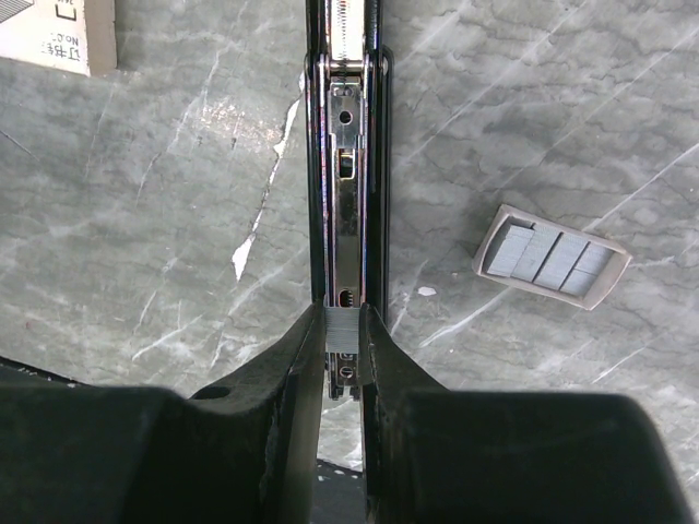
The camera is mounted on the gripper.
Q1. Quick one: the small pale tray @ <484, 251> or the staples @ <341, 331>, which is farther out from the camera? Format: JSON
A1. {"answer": "small pale tray"}

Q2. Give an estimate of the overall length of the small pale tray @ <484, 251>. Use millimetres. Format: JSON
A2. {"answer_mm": 61}

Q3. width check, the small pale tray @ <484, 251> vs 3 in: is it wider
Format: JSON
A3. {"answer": false}

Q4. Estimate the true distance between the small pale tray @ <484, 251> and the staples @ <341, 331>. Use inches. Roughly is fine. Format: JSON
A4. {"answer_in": 3}

